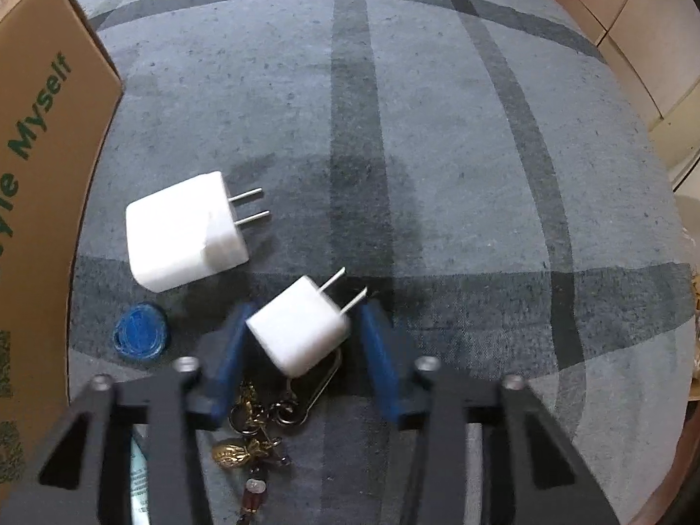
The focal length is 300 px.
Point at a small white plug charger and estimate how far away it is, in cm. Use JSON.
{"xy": [300, 332], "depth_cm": 10.3}
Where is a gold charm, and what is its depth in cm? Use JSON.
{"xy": [258, 428], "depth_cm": 10.5}
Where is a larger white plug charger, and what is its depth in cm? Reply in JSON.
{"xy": [185, 230], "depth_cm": 11.7}
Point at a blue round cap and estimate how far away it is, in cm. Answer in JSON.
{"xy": [139, 330], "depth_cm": 11.9}
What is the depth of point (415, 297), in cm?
12.1
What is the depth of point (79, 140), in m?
0.13
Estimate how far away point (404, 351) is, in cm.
8.5
